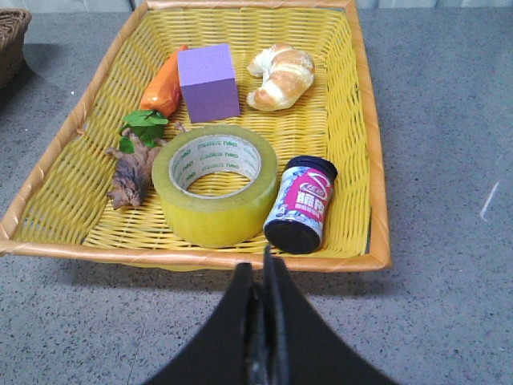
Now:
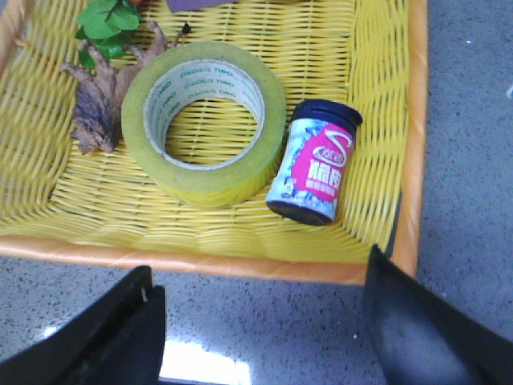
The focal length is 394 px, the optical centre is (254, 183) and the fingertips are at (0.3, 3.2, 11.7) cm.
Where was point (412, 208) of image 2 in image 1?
[381, 216]
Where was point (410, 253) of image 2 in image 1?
[383, 246]
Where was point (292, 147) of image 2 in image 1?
[283, 186]
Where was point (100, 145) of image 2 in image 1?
[130, 199]
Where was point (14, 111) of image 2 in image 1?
[67, 173]
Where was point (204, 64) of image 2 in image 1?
[216, 138]
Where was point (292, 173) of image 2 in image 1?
[284, 201]
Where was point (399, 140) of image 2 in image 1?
[365, 177]
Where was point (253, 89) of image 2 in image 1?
[252, 152]
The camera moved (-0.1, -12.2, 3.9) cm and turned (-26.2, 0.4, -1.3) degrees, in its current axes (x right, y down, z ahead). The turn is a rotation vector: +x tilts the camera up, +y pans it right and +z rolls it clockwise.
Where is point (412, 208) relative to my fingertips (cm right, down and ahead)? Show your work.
In image 1: (381, 216)
Lens distortion: small
Without the rotation = (381, 216) rotated by (26.2, -0.4, 1.3) degrees = (388, 32)
Shift in y = 32 - 208 = -176 px
Pixels from centre = 32 - 183 = -151 px
Depth = (focal length × move down - pixels from centre × move ahead) / shift = (394 × (-12.2) - (-151) × 3.9) / (-176) = (-4806.8 - (-588.9)) / (-176) = -4217.9 / (-176) = 24.0 cm
Right of the camera = (x - centre x) × depth / focal length = (412 - 254) × 24.0 / 394 = 9.6 cm
Down from the camera = (y - centre y) × depth / focal length = (208 - 183) × 24.0 / 394 = 1.5 cm
Offset = (right, down, depth) - fingertips = (9.6, 1.5, 24.0) - (0.3, 3.2, 11.7) = (9.3, -1.7, 12.3) cm
Between the fingers? no
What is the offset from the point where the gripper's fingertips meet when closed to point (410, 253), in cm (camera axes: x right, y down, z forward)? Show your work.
In image 1: (383, 246)
Lens distortion: small
Without the rotation = (383, 246) rotated by (26.2, -0.4, 1.3) degrees = (385, 65)
Shift in y = 65 - 253 = -188 px
Pixels from centre = 65 - 183 = -118 px
Depth = (focal length × move down - pixels from centre × move ahead) / shift = (394 × (-12.2) - (-118) × 3.9) / (-188) = (-4806.8 - (-460.2)) / (-188) = -4346.6 / (-188) = 23.1 cm
Right of the camera = (x - centre x) × depth / focal length = (410 - 254) × 23.1 / 394 = 9.1 cm
Down from the camera = (y - centre y) × depth / focal length = (253 - 183) × 23.1 / 394 = 4.1 cm
Offset = (right, down, depth) - fingertips = (9.1, 4.1, 23.1) - (0.3, 3.2, 11.7) = (8.8, 0.9, 11.4) cm
Between the fingers? no
